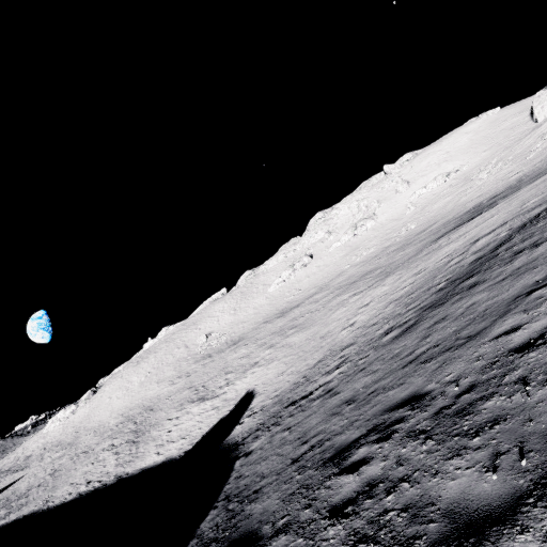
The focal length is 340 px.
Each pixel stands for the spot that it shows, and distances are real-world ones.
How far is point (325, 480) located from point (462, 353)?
4.01 metres

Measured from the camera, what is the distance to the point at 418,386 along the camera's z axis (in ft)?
24.5

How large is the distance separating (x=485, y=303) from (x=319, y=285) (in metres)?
52.2

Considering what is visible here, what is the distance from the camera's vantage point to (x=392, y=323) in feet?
59.0

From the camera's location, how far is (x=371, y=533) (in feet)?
12.5

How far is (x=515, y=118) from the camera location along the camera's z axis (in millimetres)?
64926

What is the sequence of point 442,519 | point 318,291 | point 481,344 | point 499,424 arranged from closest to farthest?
point 442,519 < point 499,424 < point 481,344 < point 318,291

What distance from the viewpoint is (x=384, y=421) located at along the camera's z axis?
688cm

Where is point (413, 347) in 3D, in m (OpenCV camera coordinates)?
(4.52, 2.44, 11.10)

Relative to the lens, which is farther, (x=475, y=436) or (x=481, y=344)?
(x=481, y=344)

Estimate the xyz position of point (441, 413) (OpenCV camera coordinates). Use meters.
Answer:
(2.75, 2.33, 5.58)

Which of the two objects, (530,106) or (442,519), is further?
(530,106)

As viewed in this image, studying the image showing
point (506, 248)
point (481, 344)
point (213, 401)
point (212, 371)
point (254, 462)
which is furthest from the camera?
point (212, 371)

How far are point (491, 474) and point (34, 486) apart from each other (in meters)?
57.0

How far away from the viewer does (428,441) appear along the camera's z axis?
5001 millimetres

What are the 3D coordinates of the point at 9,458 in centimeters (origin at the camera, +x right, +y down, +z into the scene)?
(-5960, 4188, 7210)

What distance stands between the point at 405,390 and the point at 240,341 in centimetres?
5039

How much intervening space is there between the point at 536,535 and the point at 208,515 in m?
9.60

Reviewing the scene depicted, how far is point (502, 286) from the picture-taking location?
33.5 feet

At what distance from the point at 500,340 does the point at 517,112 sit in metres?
78.1

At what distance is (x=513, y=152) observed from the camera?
5400 cm

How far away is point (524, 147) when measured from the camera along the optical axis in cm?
5219

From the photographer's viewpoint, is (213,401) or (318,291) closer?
(213,401)
